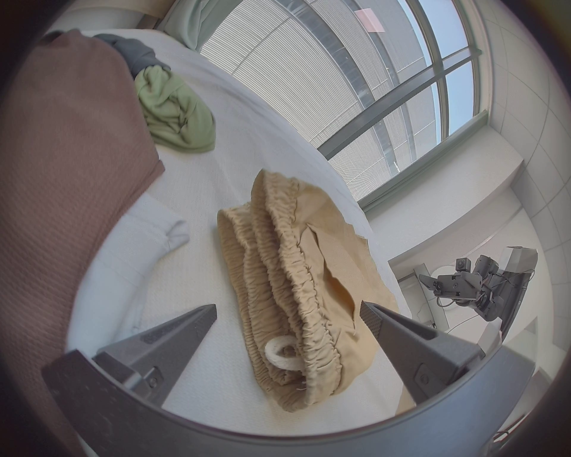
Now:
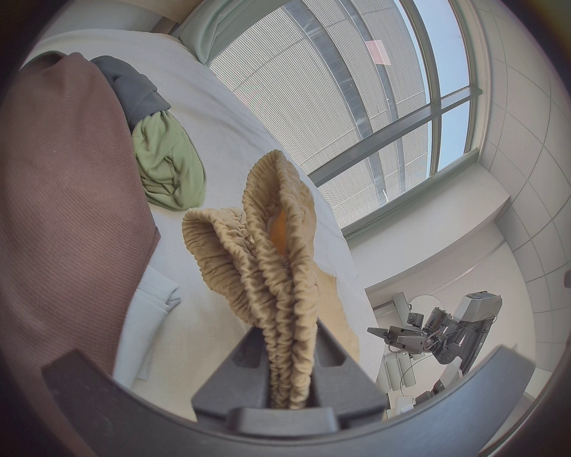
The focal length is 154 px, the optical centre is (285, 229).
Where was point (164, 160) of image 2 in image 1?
[169, 99]
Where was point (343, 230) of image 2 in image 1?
[358, 203]
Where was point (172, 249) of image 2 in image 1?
[179, 185]
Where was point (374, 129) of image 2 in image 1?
[377, 98]
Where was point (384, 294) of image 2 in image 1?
[406, 266]
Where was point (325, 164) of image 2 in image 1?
[332, 137]
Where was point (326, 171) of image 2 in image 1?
[334, 143]
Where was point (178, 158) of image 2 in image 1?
[184, 97]
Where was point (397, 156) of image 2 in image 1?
[405, 125]
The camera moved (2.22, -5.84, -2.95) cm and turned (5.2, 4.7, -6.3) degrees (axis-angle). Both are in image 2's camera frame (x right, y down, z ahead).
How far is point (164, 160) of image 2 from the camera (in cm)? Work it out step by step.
In image 1: (169, 99)
Lens distortion: too large to triangulate
Depth ~ 13.5 cm
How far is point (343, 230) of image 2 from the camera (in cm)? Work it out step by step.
In image 1: (358, 203)
Lens distortion: small
With the camera's turn undone = (358, 203) rotated by (-5.2, -4.7, 6.3) degrees = (344, 225)
Parallax in y = 225 - 230 = -5 px, too small to triangulate
Depth ~ 205.2 cm
